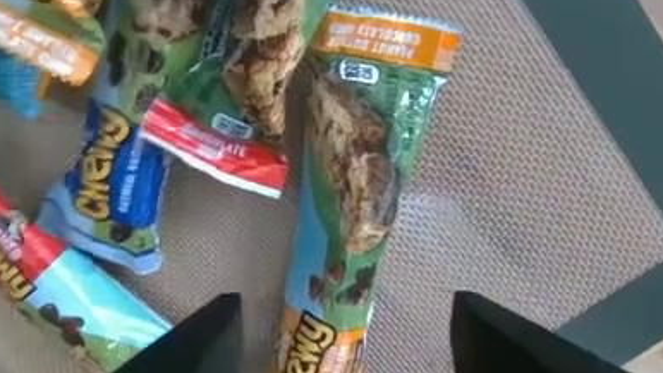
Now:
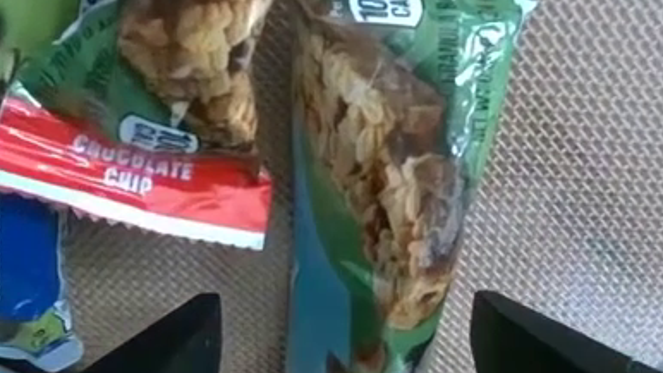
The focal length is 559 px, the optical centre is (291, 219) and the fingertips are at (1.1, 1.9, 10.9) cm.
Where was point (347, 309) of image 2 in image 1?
[325, 243]
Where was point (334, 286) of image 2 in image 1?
[318, 229]
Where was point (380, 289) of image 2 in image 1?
[343, 228]
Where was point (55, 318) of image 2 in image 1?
[150, 235]
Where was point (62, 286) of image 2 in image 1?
[158, 215]
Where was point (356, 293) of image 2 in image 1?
[330, 232]
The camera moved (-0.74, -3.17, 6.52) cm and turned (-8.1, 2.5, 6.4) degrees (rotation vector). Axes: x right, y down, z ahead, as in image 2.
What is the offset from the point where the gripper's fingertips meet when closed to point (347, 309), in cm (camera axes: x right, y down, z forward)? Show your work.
Match in image 1: (325, 243)
Lens distortion: small
Without the rotation = (325, 243) rotated by (8.1, -2.5, -6.4) degrees = (299, 161)
Parallax in y = 161 - 309 = -148 px
Pixels from centre = 161 - 219 = -58 px
Depth = (focal length * move down - pixels from centre * move ahead) / parallax = (559 * (-3.17) - (-58) * 6.52) / (-148) = (-1772.03 - (-378.16)) / (-148) = -1393.87 / (-148) = 9.4 cm
Right of the camera = (x - centre x) * depth / focal length = (347 - 291) * 9.4 / 559 = 0.9 cm
Down from the camera = (y - centre y) * depth / focal length = (309 - 219) * 9.4 / 559 = 1.5 cm
Offset = (right, down, depth) - fingertips = (0.9, 1.5, 9.4) - (1.1, 1.9, 10.9) = (-0.2, -0.4, -1.5) cm
Between the fingers? yes
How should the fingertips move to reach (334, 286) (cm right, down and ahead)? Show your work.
Match in image 1: (318, 229)
Lens distortion: small
Without the rotation = (318, 229) rotated by (8.1, -2.5, -6.4) degrees = (290, 148)
Parallax in y = 148 - 286 = -138 px
Pixels from centre = 148 - 219 = -71 px
Depth = (focal length * move down - pixels from centre * move ahead) / parallax = (559 * (-3.17) - (-71) * 6.52) / (-138) = (-1772.03 - (-462.92)) / (-138) = -1309.11 / (-138) = 9.5 cm
Right of the camera = (x - centre x) * depth / focal length = (334 - 291) * 9.5 / 559 = 0.7 cm
Down from the camera = (y - centre y) * depth / focal length = (286 - 219) * 9.5 / 559 = 1.1 cm
Offset = (right, down, depth) - fingertips = (0.7, 1.1, 9.5) - (1.1, 1.9, 10.9) = (-0.4, -0.8, -1.4) cm
Between the fingers? maybe
